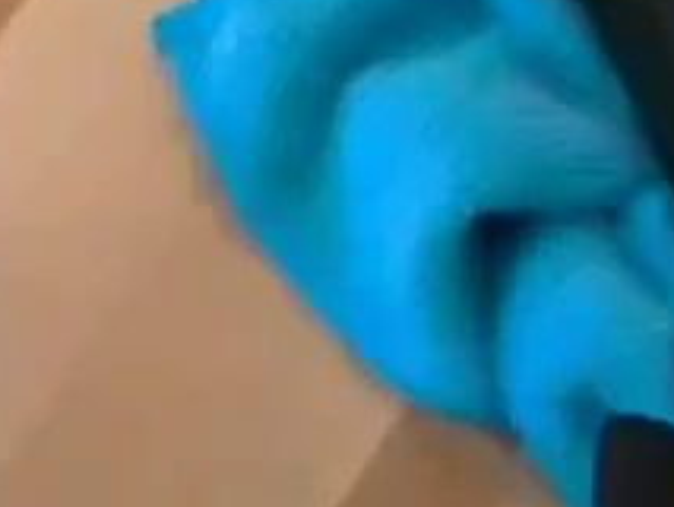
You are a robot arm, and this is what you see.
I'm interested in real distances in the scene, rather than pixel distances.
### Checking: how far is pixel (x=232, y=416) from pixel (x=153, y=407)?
1.3 centimetres.

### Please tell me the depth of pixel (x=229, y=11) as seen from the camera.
17.0 centimetres.

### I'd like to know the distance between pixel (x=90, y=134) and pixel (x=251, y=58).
3.4 centimetres.

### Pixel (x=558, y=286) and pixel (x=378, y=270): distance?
2.6 centimetres.

